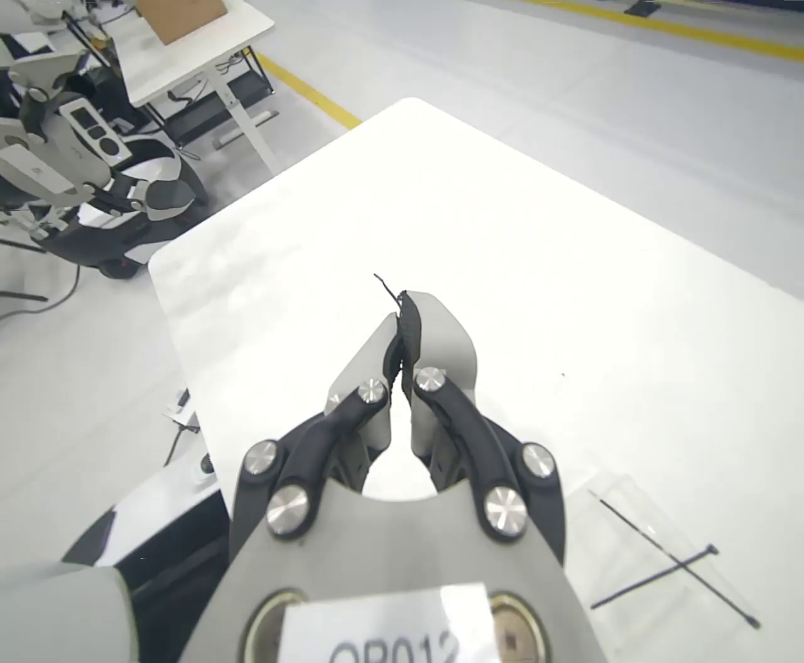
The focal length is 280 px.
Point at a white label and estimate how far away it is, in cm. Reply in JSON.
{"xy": [390, 621], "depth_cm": 4.4}
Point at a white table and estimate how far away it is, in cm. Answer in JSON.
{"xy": [566, 283], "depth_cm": 32.8}
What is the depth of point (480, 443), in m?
0.069
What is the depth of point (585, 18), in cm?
149.9
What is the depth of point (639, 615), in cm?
21.4
